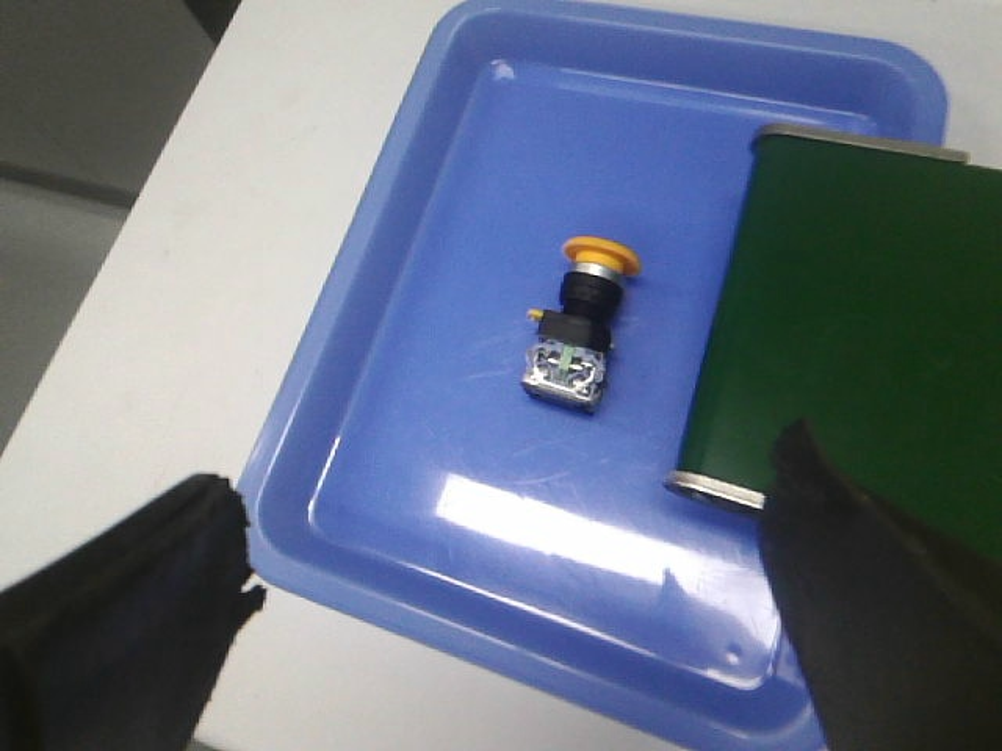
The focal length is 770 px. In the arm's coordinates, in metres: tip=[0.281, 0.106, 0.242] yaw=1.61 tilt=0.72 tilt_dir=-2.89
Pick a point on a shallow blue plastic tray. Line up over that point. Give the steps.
Shallow blue plastic tray: pixel (498, 524)
Going straight down, the gripper lands at: (577, 602)
Offset right in the picture ≈ -0.035 m
Offset up in the picture ≈ 0.032 m
Picture right, in the arm's axes = (cos(yaw), sin(yaw)) = (cos(1.61), sin(1.61)) = (-0.039, 0.999)
Picture up, in the arm's axes = (-sin(yaw), cos(yaw)) = (-0.999, -0.039)
Move = offset right · picture right + offset up · picture up = -0.035 · (-0.039, 0.999) + 0.032 · (-0.999, -0.039) = (-0.031, -0.036) m
Target = tip + move = (0.281, 0.106) + (-0.031, -0.036) = (0.250, 0.070) m
Length of the move = √((-0.031)² + (-0.036)²) = 0.048 m
Lined up before the move (within 0.02 m)? 0.048 ≥ 0.02, so no
